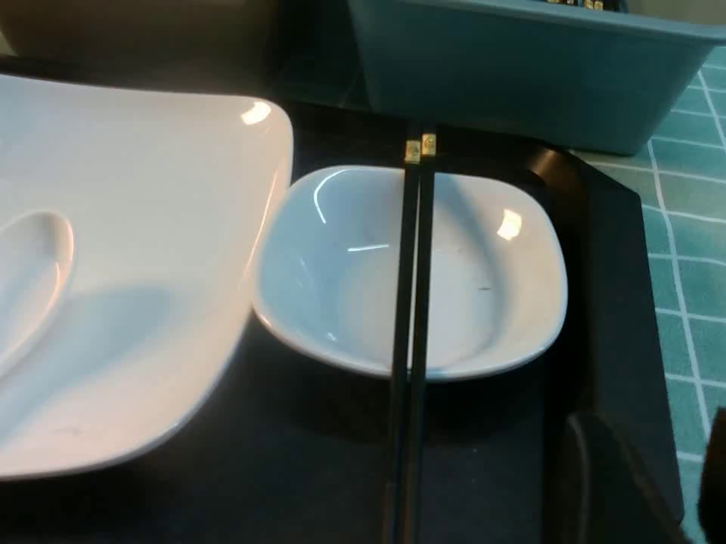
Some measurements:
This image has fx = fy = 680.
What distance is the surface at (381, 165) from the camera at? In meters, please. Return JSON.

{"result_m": 0.384}

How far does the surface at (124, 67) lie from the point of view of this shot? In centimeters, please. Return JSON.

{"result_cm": 43.6}

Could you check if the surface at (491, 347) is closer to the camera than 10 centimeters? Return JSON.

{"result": false}

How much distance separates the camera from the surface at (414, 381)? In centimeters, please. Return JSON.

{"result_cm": 23.7}

